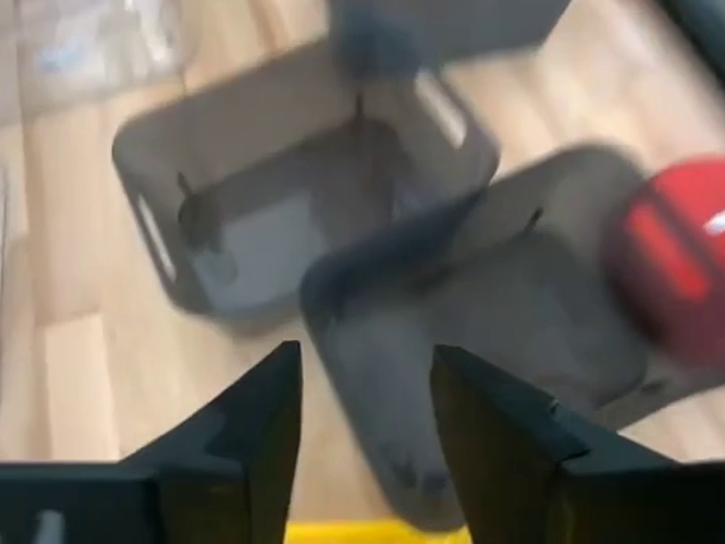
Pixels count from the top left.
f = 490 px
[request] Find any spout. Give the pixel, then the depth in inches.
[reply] I can't find the spout in this picture.
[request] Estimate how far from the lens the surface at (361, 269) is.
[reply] It's roughly 12.0 in from the lens.
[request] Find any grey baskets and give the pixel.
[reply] (301, 198)
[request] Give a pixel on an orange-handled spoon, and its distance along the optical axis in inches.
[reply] No orange-handled spoon in view, so I can't say.
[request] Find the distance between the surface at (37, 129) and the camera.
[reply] I'd say 14.9 in.
